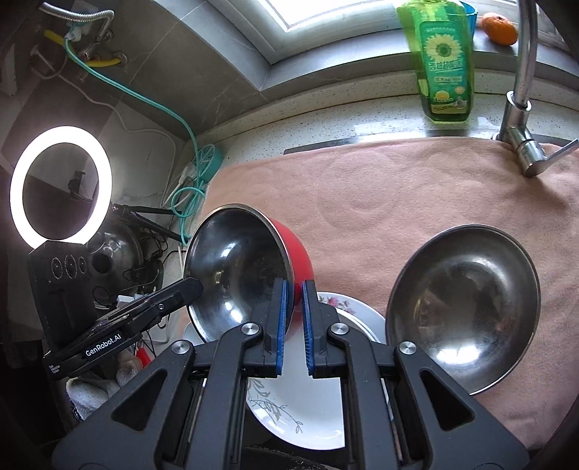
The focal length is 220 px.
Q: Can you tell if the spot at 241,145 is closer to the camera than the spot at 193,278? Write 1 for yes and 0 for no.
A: 0
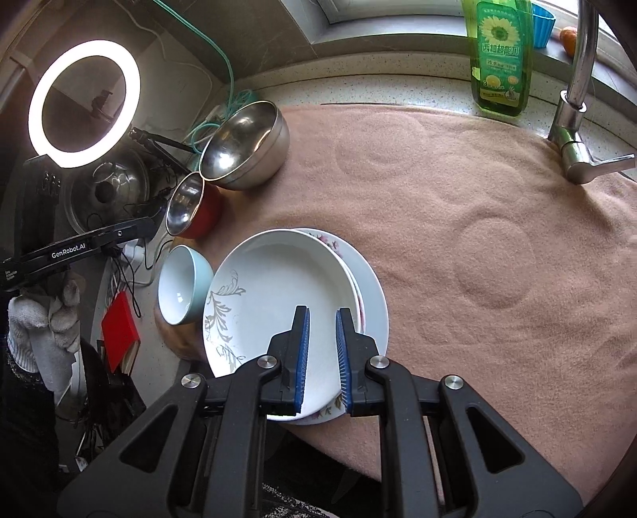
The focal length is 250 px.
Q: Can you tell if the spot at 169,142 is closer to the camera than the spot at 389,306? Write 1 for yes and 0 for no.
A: 0
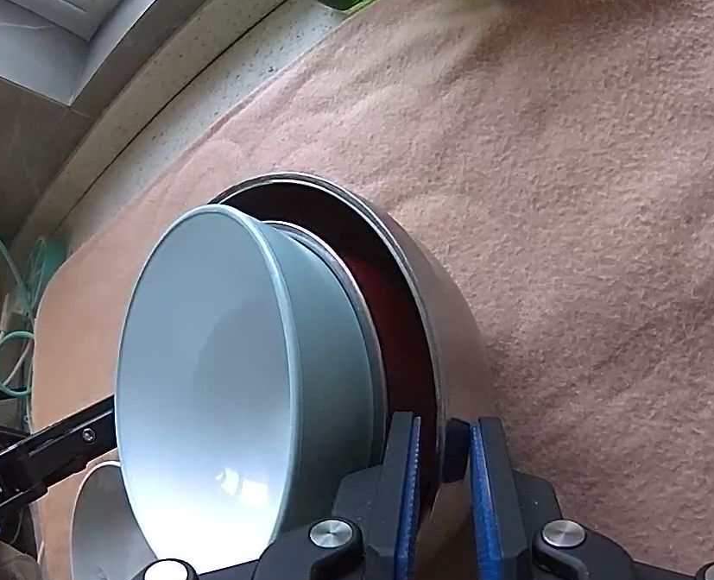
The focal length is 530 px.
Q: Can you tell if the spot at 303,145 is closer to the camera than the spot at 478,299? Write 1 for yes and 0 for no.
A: 0
